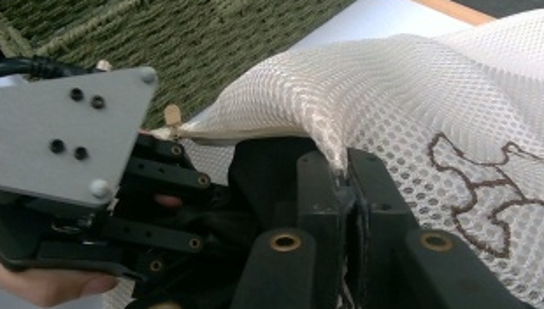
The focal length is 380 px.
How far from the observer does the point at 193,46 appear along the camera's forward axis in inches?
12.78

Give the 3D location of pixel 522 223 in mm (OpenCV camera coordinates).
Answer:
(105, 29, 150)

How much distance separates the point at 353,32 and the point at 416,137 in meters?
0.25

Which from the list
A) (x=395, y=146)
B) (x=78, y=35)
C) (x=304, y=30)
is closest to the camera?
(x=395, y=146)

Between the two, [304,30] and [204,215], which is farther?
[304,30]

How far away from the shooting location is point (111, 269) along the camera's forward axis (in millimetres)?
186

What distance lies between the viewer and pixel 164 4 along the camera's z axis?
0.957 ft

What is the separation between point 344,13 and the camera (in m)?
0.41

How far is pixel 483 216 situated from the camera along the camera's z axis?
14.9cm

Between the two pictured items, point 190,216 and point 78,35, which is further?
point 78,35

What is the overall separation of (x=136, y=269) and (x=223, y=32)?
21.8cm

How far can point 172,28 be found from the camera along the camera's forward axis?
30.7 centimetres

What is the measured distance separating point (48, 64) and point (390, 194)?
14.6 centimetres

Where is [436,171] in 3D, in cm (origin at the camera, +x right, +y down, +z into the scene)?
(7.0, 0.7, 15.7)

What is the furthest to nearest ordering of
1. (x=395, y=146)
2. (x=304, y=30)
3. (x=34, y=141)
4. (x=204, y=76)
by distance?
(x=304, y=30)
(x=204, y=76)
(x=395, y=146)
(x=34, y=141)

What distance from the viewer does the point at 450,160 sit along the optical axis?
16.5cm

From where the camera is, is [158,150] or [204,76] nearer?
[158,150]

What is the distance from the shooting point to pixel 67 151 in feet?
0.44

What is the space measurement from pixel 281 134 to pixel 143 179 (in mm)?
83

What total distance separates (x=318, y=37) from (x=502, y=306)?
14.55 inches

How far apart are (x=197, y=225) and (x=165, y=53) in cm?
16.5

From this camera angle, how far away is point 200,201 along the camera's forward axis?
0.22 m

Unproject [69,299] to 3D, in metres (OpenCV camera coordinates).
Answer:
(-0.100, 0.072, 0.196)
